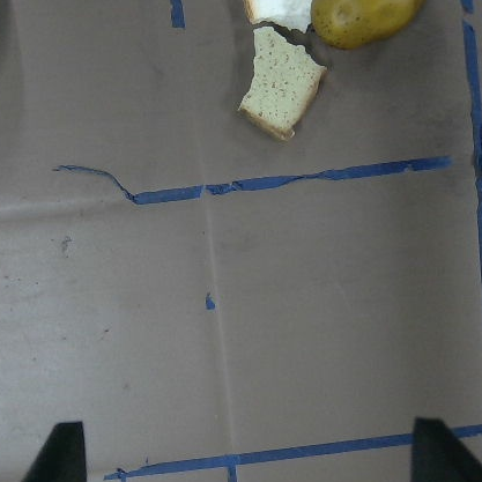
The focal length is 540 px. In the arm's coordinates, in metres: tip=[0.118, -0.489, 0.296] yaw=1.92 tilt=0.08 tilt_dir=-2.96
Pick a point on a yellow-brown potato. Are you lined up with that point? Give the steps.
Yellow-brown potato: at (370, 0)
Going straight down, the gripper lands at: (218, 294)
Offset right in the image ≈ 0.113 m
Offset up in the image ≈ 0.220 m
Image right, in the arm's axes = (cos(yaw), sin(yaw)) = (cos(1.92), sin(1.92)) = (-0.342, 0.940)
Image up, in the arm's axes = (-sin(yaw), cos(yaw)) = (-0.940, -0.342)
Move = offset right * image right + offset up * image up = 0.113 * (-0.342, 0.940) + 0.220 * (-0.940, -0.342) = (-0.245, 0.031) m
Target = tip + move = (0.118, -0.489) + (-0.245, 0.031) = (-0.127, -0.458) m
Distance to move = sqrt((-0.245)^2 + 0.031^2) = 0.247 m
Lined up (within 0.02 m)? 0.247 >= 0.02, so no
